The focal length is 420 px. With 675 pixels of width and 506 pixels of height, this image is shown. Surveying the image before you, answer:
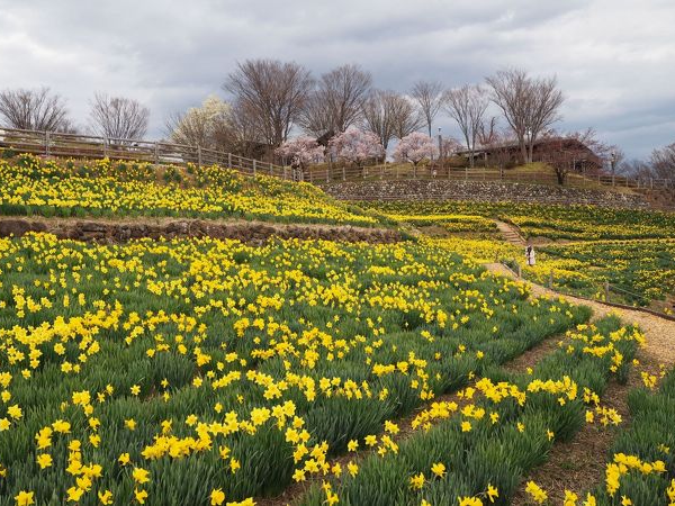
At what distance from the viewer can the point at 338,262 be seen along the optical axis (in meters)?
11.2

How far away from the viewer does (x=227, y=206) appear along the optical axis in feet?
52.5

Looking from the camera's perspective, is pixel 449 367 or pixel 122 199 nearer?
pixel 449 367

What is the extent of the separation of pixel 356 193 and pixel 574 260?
94.0 feet

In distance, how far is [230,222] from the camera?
48.9 feet

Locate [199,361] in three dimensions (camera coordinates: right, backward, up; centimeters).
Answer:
(-138, -423, -108)

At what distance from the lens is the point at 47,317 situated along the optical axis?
4980 mm

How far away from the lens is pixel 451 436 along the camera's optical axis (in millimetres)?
3044

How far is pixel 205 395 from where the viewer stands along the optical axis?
3545 millimetres

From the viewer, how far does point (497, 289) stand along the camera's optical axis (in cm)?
958

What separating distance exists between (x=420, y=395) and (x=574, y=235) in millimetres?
37213

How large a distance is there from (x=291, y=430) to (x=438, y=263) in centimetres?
1035

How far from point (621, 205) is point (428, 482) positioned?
2341 inches

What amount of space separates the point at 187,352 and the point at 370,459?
2580mm

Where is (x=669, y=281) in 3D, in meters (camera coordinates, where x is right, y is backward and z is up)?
(13.27, -17.10, -1.14)

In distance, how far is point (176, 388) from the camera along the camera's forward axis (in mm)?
3739

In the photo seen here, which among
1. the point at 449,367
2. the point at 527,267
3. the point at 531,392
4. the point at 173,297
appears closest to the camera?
the point at 531,392

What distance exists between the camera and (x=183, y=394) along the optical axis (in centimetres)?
344

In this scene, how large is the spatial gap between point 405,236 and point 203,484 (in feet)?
63.7

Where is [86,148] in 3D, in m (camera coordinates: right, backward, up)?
(-12.78, -21.44, 5.29)

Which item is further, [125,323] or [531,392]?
[125,323]

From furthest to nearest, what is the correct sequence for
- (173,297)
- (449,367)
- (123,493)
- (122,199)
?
(122,199)
(173,297)
(449,367)
(123,493)

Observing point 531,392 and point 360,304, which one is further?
point 360,304
